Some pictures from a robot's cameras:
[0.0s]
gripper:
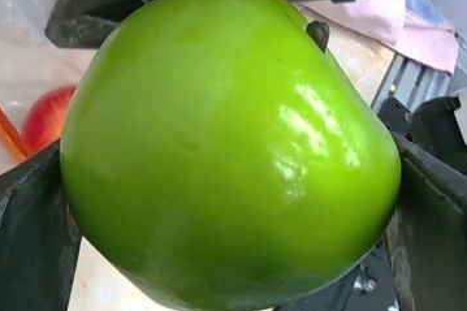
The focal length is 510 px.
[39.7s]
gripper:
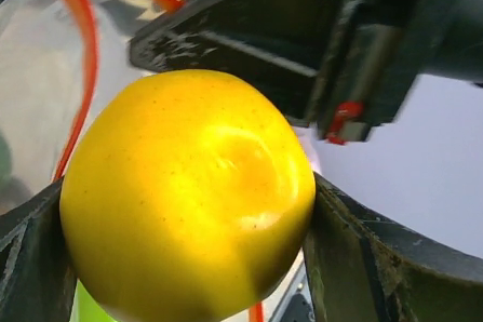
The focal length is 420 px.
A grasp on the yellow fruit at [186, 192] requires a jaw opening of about 6.5 centimetres.
